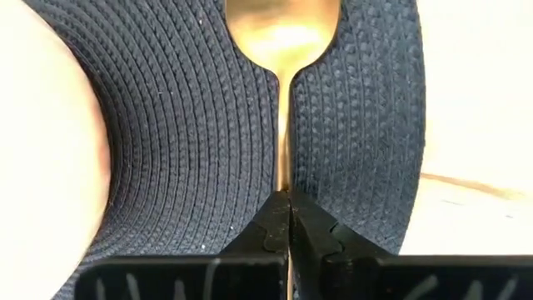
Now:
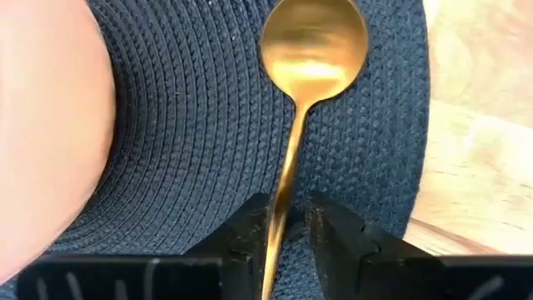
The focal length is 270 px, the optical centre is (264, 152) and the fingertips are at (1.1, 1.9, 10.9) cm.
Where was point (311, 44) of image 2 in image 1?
[281, 9]
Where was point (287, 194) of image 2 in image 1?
[289, 174]
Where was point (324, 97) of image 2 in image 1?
[305, 65]
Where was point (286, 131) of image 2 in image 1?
[274, 108]
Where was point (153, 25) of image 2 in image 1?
[119, 27]
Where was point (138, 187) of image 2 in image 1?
[148, 192]
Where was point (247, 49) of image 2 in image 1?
[217, 31]
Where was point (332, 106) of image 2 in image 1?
[317, 72]
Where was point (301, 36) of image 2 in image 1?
[267, 4]
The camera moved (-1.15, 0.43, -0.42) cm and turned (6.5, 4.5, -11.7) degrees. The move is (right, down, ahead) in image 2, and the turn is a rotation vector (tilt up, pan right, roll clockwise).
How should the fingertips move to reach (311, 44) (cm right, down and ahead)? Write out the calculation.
Same point in image 1: (281, 9)
Lens distortion: small
With the camera's turn undone = (281, 9) rotated by (-6.5, -4.5, 11.7) degrees = (284, 50)
Disparity in x = 284 - 311 = -27 px
Pixels from centre = 284 - 264 = 20 px
Depth = (focal length · move right - pixels from centre · move ahead) / disparity = (270 · (-1.15) - 20 · (-0.42)) / (-27) = (-310.5 - (-8.4)) / (-27) = -302.1 / (-27) = 11.2 cm
Right of the camera = (x - centre x) · depth / focal length = (311 - 264) · 11.2 / 270 = 1.9 cm
Down from the camera = (y - centre y) · depth / focal length = (44 - 152) · 11.2 / 270 = -4.5 cm
Offset = (right, down, depth) - fingertips = (1.9, -4.5, 11.2) - (1.1, 1.9, 10.9) = (0.8, -6.4, 0.3) cm
Between the fingers? no
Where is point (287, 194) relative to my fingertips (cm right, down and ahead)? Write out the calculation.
Same point in image 1: (289, 174)
Lens distortion: small
With the camera's turn undone = (289, 174) rotated by (-6.5, -4.5, 11.7) degrees = (260, 207)
Disparity in x = 260 - 287 = -27 px
Pixels from centre = 260 - 264 = -4 px
Depth = (focal length · move right - pixels from centre · move ahead) / disparity = (270 · (-1.15) - (-4) · (-0.42)) / (-27) = (-310.5 - 1.68) / (-27) = -312.18 / (-27) = 11.6 cm
Right of the camera = (x - centre x) · depth / focal length = (287 - 264) · 11.6 / 270 = 1.0 cm
Down from the camera = (y - centre y) · depth / focal length = (194 - 152) · 11.6 / 270 = 1.8 cm
Offset = (right, down, depth) - fingertips = (1.0, 1.8, 11.6) - (1.1, 1.9, 10.9) = (-0.1, -0.1, 0.7) cm
Between the fingers? maybe
